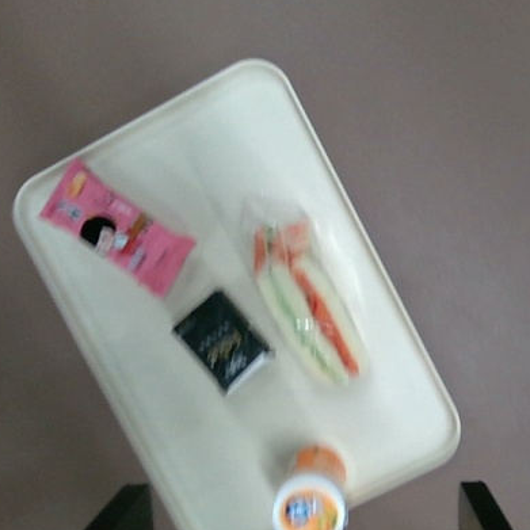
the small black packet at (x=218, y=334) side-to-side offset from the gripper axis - Left by 95mm.
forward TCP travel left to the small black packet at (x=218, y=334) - 280mm.
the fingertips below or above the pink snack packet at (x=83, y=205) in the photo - Below.
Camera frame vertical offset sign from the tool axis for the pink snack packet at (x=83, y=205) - Up.
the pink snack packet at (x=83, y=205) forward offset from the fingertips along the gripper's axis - 280mm.
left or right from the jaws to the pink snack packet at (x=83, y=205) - Left.
